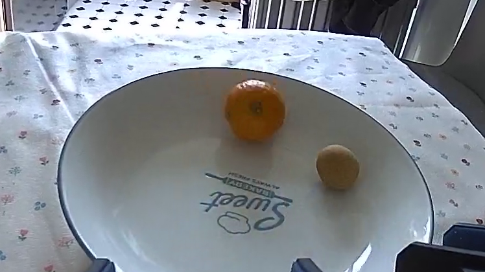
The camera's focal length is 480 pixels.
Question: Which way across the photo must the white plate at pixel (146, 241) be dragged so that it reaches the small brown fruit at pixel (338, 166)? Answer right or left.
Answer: right

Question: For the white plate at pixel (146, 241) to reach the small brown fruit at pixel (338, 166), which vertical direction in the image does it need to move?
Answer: up

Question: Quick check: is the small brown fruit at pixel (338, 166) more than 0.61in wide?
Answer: yes

